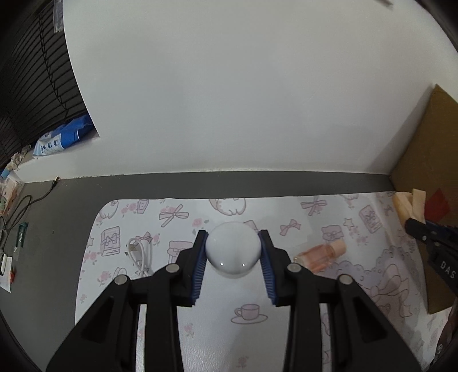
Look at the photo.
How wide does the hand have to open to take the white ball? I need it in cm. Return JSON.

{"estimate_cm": 3.6}

